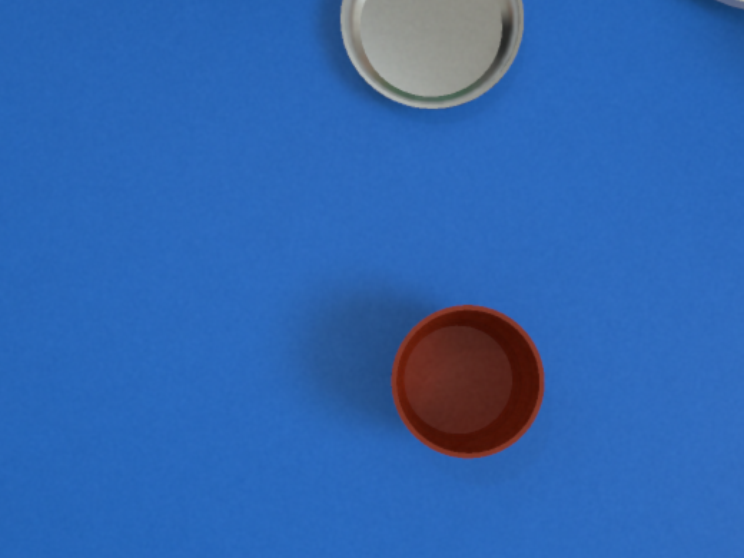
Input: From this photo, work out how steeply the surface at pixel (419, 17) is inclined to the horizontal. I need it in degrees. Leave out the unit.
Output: 0
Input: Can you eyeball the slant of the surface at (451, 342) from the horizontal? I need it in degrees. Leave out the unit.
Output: 0
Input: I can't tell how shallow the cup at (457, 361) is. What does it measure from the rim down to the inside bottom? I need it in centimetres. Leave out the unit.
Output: 4
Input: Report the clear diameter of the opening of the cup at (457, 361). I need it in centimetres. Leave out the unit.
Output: 5
